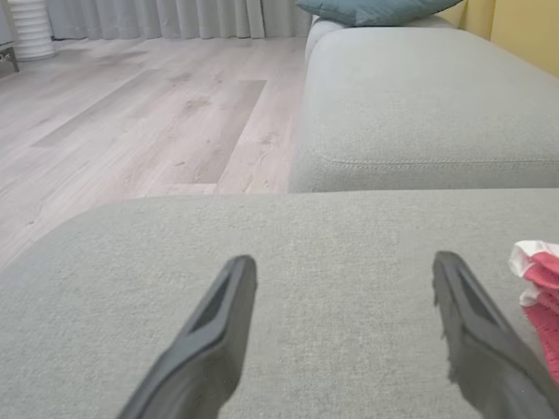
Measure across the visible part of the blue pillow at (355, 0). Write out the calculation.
True span ≈ 62.5 cm
Edge pixels: (298, 0), (460, 0)
Span in pixels = 460 - 298 = 162 px
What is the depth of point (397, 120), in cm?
67.7
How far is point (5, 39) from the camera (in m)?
2.46
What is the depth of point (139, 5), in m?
3.42
